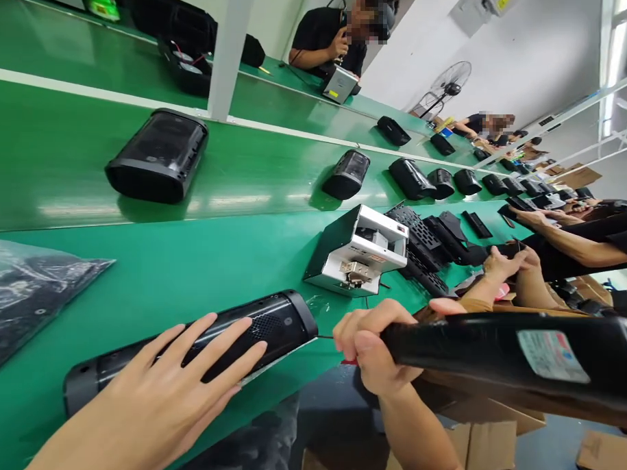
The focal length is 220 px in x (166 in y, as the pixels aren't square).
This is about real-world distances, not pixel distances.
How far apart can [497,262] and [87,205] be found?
3.186 feet

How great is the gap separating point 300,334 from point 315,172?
62.6 centimetres

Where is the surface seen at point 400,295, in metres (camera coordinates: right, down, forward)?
(0.218, 0.202, 0.528)

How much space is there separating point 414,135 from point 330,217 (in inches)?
76.59

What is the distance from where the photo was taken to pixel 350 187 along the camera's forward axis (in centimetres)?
59.2

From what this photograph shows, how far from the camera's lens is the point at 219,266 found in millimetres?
365

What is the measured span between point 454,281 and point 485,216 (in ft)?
2.553

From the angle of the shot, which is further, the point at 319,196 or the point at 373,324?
the point at 319,196

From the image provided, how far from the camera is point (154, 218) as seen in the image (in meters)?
0.401

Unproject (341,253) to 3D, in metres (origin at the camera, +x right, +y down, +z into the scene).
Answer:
(0.052, 0.044, 0.396)

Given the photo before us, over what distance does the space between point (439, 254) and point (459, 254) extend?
0.060 meters

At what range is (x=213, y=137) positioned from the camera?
56.0 cm

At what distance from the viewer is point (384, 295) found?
51.4 centimetres

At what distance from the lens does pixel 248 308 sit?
0.922 ft

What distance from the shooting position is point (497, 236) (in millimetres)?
1144

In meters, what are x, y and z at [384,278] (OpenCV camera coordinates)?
(0.179, 0.145, 0.535)

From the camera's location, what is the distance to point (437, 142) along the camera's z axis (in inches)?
64.47

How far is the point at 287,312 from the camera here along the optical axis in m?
0.285

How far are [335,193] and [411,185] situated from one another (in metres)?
0.454
